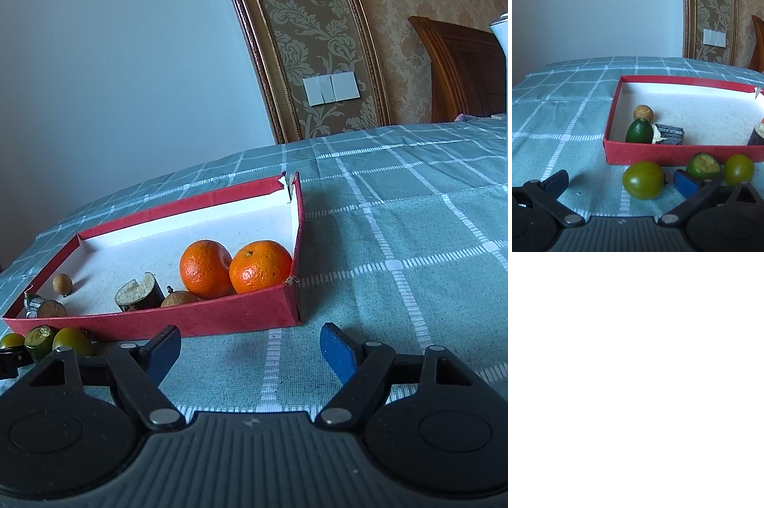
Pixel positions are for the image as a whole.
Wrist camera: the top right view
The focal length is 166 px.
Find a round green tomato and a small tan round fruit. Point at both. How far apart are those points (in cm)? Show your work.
Round green tomato: pixel (643, 180), depth ~ 12.2 cm
Small tan round fruit: pixel (643, 112), depth ~ 20.9 cm
Offset in the image plane ~ 6.3 cm
Depth offset = 20.9 - 12.2 = 8.7 cm
Total distance = sqrt(offset in the image plane**2 + depth offset**2) = sqrt(6.3**2 + 8.7**2) = 10.7 cm
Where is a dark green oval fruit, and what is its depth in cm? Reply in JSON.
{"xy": [639, 132], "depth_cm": 16.4}
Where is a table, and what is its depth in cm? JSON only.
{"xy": [533, 114], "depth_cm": 26.3}
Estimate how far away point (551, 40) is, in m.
0.666
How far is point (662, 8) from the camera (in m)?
0.631
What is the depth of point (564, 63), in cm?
57.9
